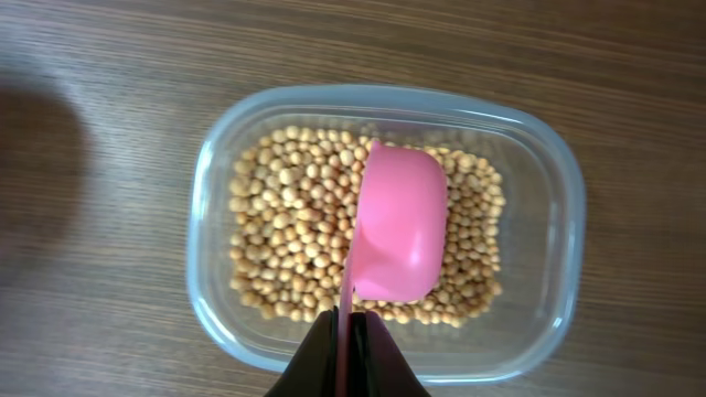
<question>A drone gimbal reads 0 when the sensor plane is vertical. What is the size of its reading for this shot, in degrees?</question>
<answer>87°.</answer>
